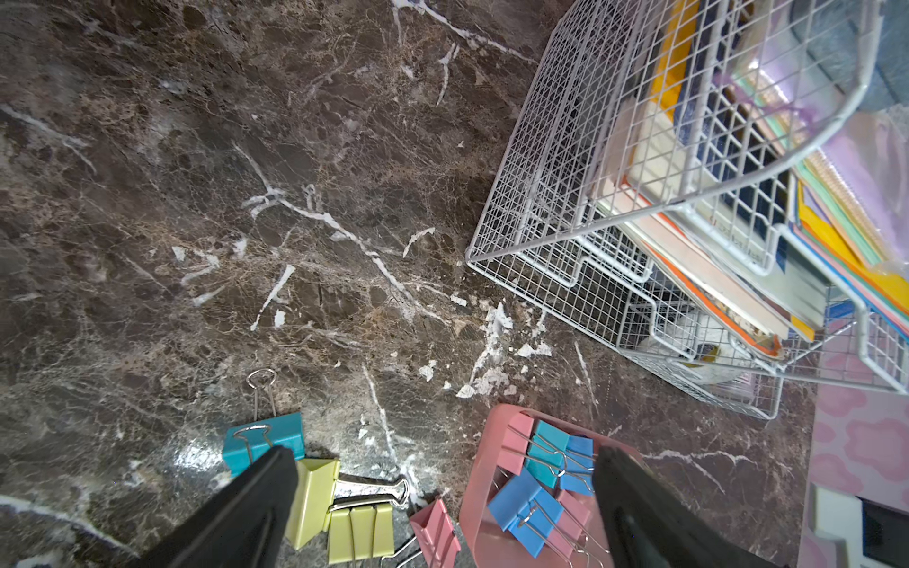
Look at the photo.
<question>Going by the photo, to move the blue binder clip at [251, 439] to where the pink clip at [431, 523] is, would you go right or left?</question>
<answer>Right.</answer>
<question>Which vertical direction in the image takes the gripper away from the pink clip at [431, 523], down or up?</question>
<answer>Up.</answer>
